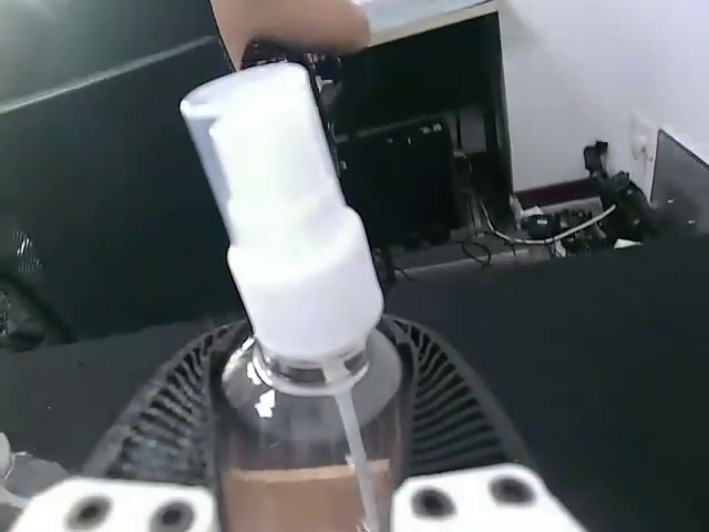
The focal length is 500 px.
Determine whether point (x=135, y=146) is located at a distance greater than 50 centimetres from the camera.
yes

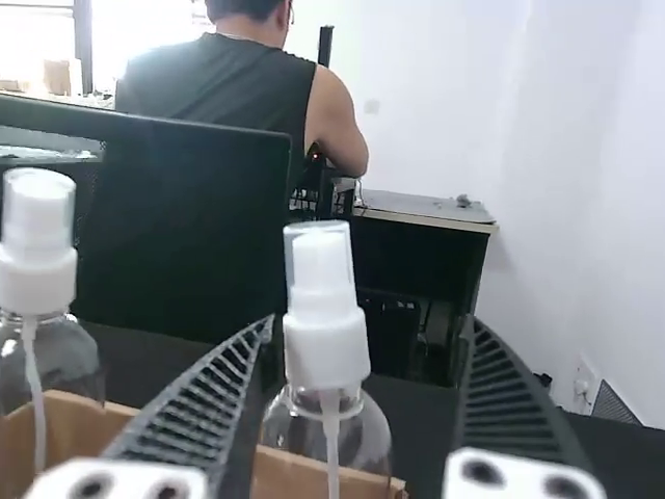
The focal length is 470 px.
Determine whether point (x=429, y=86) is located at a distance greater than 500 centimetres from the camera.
no

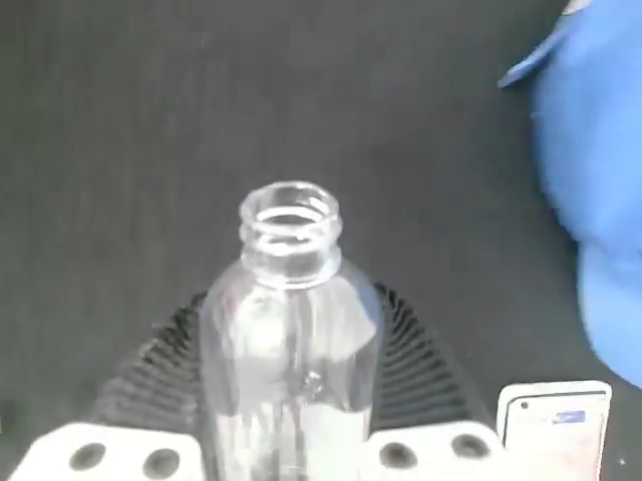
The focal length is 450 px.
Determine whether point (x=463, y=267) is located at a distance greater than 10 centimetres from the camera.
yes

